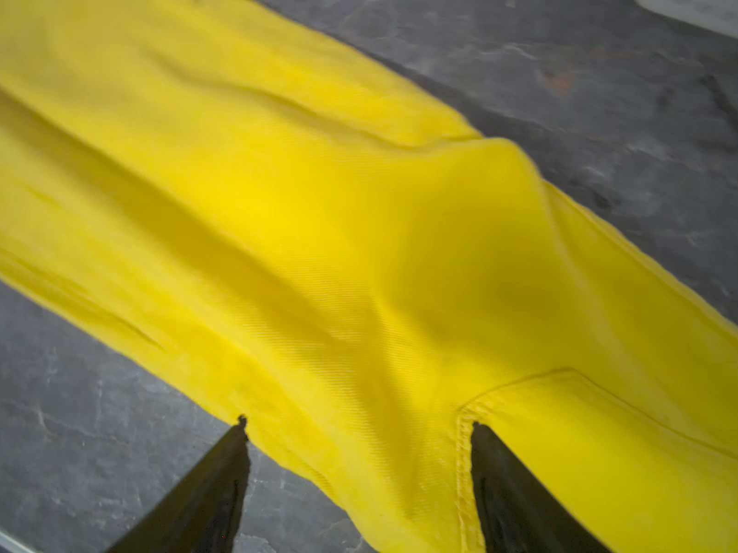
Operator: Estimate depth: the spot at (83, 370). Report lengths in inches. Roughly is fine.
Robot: 8
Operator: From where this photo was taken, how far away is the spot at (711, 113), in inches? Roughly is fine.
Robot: 7
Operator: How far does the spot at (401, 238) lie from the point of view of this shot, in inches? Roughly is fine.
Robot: 7
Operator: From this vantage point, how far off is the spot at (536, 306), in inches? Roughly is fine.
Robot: 7
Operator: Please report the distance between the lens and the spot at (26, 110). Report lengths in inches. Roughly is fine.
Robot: 8
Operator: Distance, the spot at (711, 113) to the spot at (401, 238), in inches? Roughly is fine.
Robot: 7
